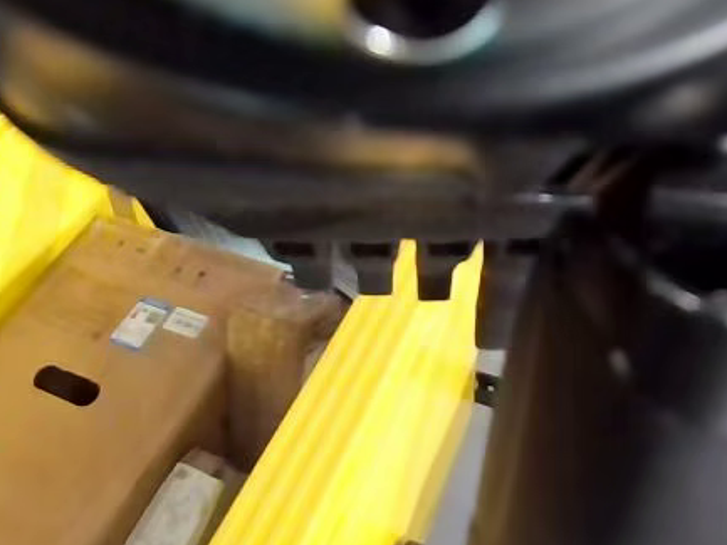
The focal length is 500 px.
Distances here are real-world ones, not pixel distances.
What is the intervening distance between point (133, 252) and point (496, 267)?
61.0 centimetres

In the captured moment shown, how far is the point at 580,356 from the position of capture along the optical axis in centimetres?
4.3

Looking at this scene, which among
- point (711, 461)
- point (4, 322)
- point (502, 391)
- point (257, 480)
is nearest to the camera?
point (711, 461)

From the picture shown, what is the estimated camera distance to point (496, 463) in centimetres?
5.8

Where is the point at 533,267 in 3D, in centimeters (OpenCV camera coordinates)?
(1.9, 0.0, 5.6)

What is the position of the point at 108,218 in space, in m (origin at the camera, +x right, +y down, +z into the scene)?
(-0.314, -0.062, 0.663)

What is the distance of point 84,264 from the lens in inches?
24.35

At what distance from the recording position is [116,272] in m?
0.604

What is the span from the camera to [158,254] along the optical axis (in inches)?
24.25

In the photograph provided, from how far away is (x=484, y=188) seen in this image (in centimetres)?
5.2

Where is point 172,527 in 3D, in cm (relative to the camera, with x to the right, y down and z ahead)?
(-15.8, 21.0, 39.8)

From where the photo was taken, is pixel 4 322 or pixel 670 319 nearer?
pixel 670 319

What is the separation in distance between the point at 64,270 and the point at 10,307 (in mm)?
67

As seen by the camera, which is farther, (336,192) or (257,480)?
(257,480)

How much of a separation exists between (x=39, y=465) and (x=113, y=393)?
0.084 m

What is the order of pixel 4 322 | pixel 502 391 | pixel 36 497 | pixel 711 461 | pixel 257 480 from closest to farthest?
pixel 711 461, pixel 502 391, pixel 257 480, pixel 36 497, pixel 4 322

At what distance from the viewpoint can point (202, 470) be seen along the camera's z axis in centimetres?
43.7

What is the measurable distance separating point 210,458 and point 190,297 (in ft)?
0.620

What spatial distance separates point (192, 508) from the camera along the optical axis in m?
0.408

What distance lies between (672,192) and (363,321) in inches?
11.59

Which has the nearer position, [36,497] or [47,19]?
[47,19]

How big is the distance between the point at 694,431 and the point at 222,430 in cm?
51.4

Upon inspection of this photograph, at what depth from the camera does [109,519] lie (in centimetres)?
39.7
